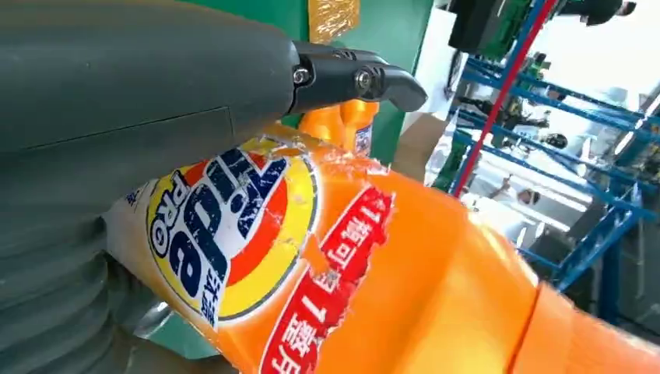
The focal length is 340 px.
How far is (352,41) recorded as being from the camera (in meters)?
0.537

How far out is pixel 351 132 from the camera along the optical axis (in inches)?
20.90
